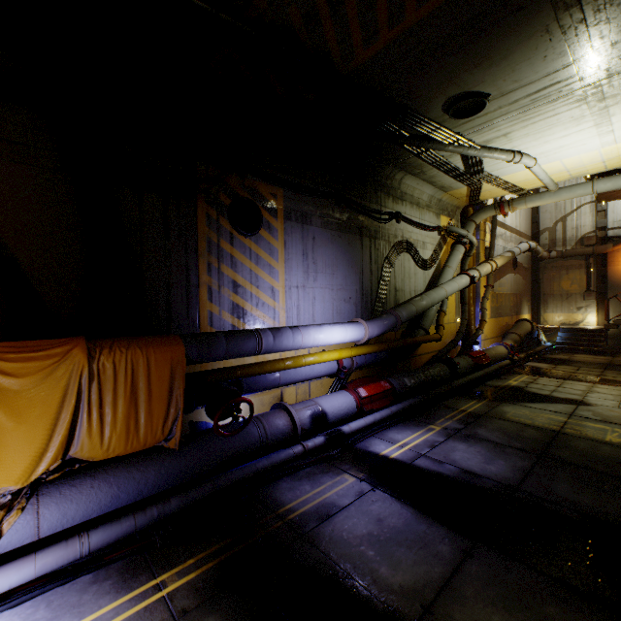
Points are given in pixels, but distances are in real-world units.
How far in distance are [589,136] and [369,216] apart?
5.95 m

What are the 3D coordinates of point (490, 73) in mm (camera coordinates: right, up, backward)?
(3394, 4474, -5855)

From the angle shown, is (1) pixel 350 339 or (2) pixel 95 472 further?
(1) pixel 350 339

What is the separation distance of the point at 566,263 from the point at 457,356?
1504cm

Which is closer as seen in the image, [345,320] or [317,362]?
[317,362]

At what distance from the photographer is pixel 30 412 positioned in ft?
11.3

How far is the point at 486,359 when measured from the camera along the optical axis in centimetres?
1256

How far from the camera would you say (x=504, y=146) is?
860 centimetres

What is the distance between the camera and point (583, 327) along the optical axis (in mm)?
18797

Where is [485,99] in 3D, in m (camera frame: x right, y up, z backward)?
(3.65, 4.40, -6.47)

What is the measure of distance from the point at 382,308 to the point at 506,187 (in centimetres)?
672

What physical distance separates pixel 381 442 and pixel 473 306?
37.5 feet

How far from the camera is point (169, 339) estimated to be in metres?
4.54

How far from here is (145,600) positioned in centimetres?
303

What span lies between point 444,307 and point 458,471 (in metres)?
7.31

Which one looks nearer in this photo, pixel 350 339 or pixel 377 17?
pixel 377 17

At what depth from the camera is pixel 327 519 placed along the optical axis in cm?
412

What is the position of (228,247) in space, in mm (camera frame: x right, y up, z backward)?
(-1697, 1295, -6426)

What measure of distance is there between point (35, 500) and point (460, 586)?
4.70m

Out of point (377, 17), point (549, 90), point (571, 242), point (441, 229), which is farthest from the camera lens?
point (571, 242)

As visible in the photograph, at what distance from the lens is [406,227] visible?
36.0 ft

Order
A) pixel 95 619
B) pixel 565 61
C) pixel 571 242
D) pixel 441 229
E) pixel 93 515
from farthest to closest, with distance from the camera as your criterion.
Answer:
pixel 571 242
pixel 441 229
pixel 565 61
pixel 93 515
pixel 95 619

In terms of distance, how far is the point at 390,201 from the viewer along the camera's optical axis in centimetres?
1034
